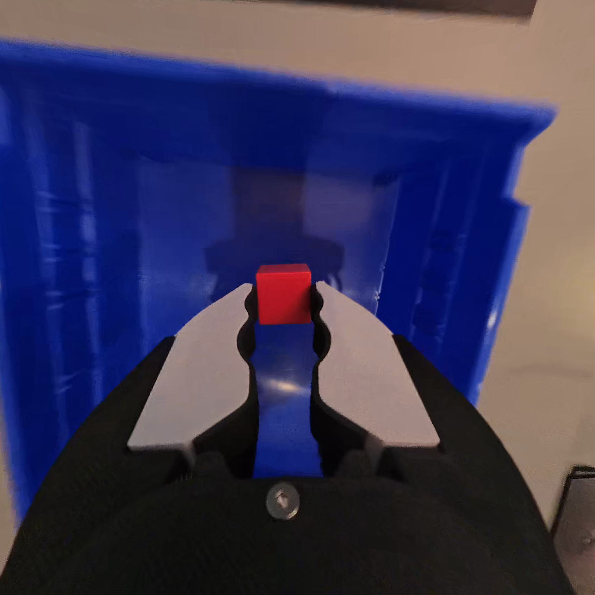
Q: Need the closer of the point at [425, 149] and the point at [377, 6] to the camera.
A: the point at [425, 149]
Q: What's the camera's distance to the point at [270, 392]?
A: 24.0 cm
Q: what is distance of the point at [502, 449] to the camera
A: 6.3 cm
